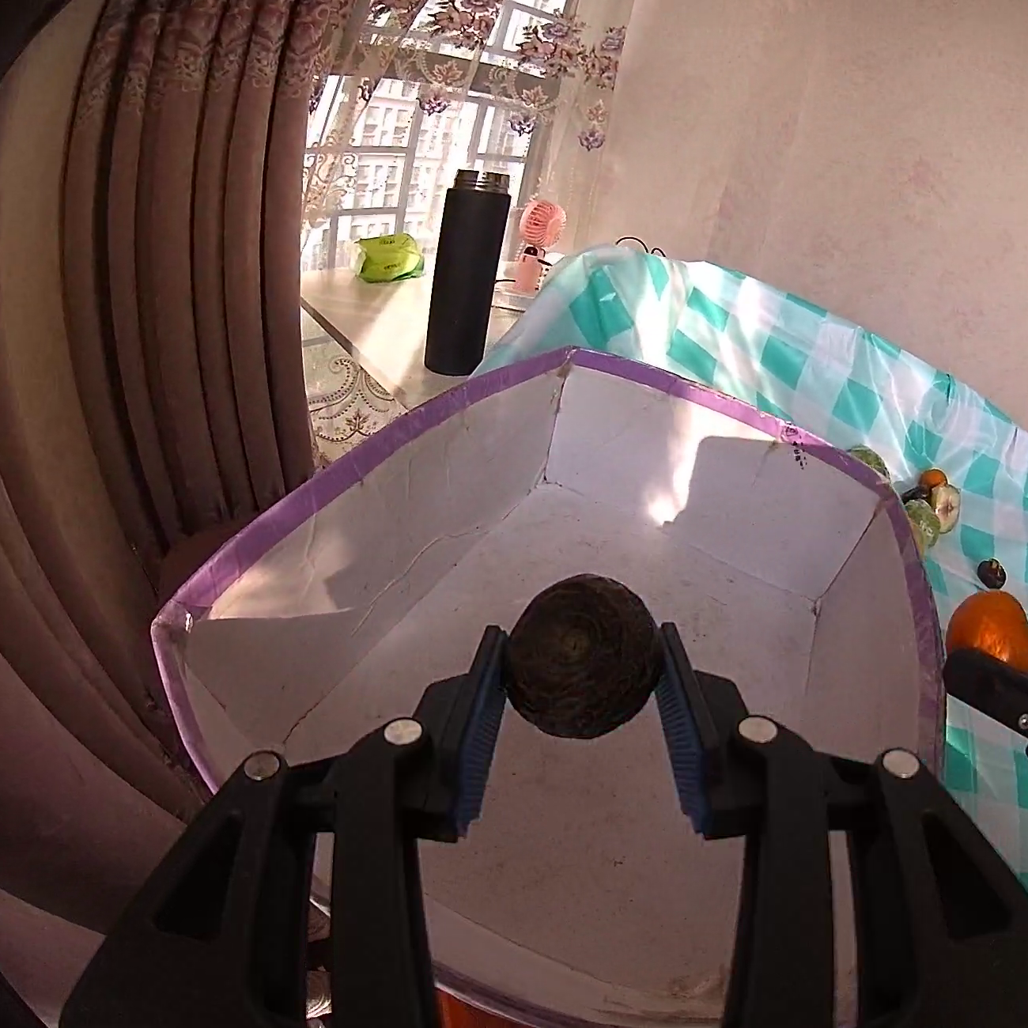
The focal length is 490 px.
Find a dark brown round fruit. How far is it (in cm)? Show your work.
Location: (583, 655)
Opposite edges: (584, 575), (584, 738)
Size in the image = 738 - 575 = 163 px
Physical size ≈ 3.9 cm
Distance from the camera = focal length × physical size / size in the image = 490 × 3.9 / 163 = 11.7 cm
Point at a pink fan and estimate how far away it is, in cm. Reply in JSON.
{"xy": [543, 219], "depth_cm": 73.2}
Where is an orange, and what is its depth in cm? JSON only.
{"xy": [991, 622], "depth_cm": 12.1}
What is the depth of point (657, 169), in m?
0.867
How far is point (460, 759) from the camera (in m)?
0.073
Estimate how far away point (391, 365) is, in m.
0.487
